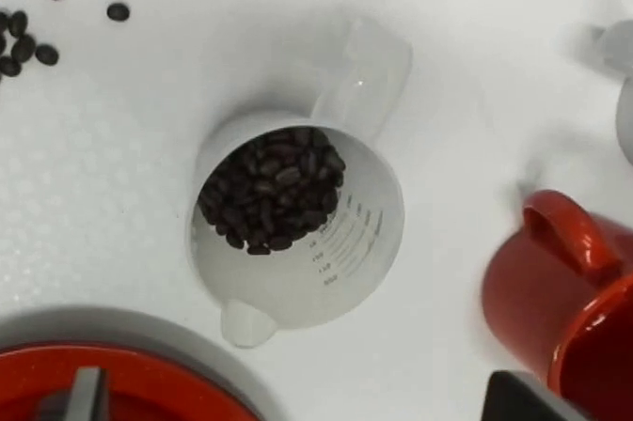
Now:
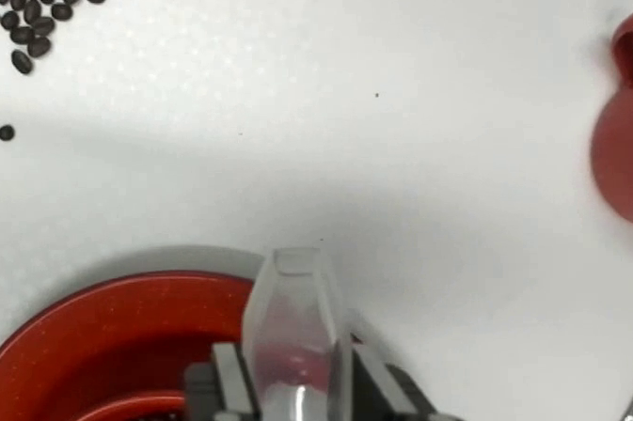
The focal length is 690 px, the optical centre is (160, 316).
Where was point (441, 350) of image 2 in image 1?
[326, 418]
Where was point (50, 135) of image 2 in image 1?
out of view
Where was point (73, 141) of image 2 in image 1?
[9, 197]
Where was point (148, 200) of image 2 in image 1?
[78, 263]
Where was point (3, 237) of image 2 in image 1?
out of view
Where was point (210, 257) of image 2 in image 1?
[132, 320]
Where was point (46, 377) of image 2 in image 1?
out of view
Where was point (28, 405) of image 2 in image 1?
out of view
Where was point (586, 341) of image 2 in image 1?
out of view
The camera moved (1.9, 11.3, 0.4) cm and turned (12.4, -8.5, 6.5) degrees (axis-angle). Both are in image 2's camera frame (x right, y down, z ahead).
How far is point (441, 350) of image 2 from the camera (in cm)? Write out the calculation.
Match in image 1: (326, 418)
Lens distortion: small
Without the rotation = (326, 418) rotated by (-12.4, 8.5, -6.5) degrees = (473, 559)
Parallax in y = 559 − 350 = 209 px
Pixels from centre = 559 − 316 = 243 px
Depth = (focal length × move down − pixels from centre × move ahead) ÷ parallax = (690 × 11.3 − 243 × 0.4) ÷ 209 = (7797 − 97.2) ÷ 209 = 7699.8 ÷ 209 = 36.8 cm
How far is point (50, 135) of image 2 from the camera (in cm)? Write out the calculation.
Match in image 1: out of view, so can't triangulate
Depth by eye ≈ 35.7 cm
